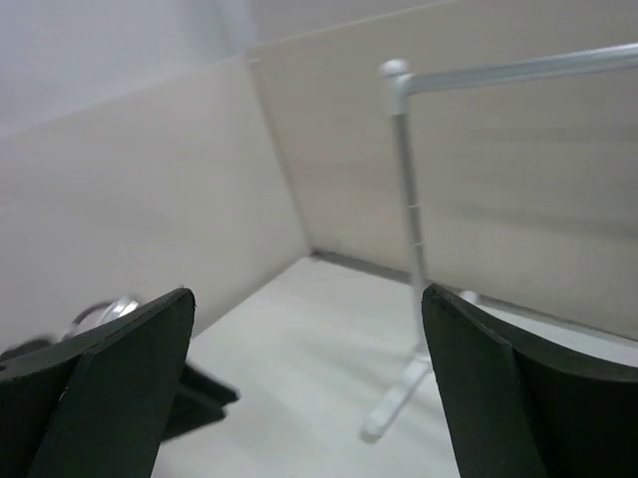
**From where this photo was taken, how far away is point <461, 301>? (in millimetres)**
About 123 mm.

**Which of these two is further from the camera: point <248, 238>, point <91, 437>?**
Point <248, 238>.

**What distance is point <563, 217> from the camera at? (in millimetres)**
About 650 mm.

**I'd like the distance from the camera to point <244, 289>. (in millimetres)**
About 1087 mm.

